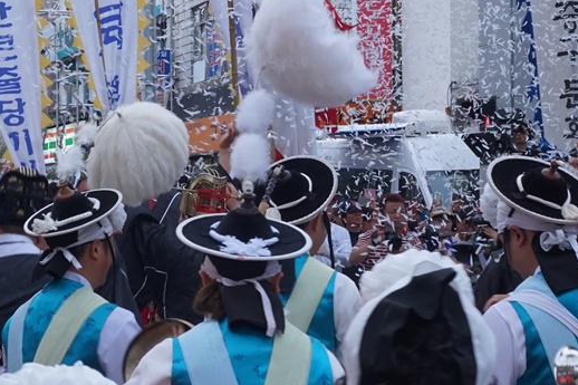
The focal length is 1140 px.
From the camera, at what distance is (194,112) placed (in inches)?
949

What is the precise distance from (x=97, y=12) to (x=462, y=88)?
1162 cm

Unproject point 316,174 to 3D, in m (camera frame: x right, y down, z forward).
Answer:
(0.12, -0.08, 4.81)

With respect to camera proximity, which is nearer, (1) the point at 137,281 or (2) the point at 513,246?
(2) the point at 513,246

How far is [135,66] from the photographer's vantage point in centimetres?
731

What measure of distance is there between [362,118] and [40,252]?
12948 mm

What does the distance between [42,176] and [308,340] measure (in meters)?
2.34

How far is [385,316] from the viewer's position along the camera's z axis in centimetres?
185

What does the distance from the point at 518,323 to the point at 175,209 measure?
2668mm

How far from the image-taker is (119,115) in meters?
5.33

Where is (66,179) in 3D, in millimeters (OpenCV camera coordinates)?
(-1236, -74, 6322)

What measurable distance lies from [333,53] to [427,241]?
4.68 m

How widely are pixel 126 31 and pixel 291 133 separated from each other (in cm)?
235

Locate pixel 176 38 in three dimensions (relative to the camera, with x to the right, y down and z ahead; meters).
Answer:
(-2.90, -3.98, 29.40)

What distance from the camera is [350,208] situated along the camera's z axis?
34.4 ft

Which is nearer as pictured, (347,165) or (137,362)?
(137,362)

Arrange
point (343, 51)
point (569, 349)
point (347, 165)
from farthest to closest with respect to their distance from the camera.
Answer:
point (347, 165) → point (343, 51) → point (569, 349)

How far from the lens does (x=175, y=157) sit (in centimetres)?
529

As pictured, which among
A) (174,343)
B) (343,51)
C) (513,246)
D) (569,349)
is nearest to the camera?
(569,349)

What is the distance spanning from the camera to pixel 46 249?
13.7 feet

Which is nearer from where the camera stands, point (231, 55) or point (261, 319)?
point (261, 319)

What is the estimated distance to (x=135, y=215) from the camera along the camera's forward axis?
533 cm

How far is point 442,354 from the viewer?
1.82 meters
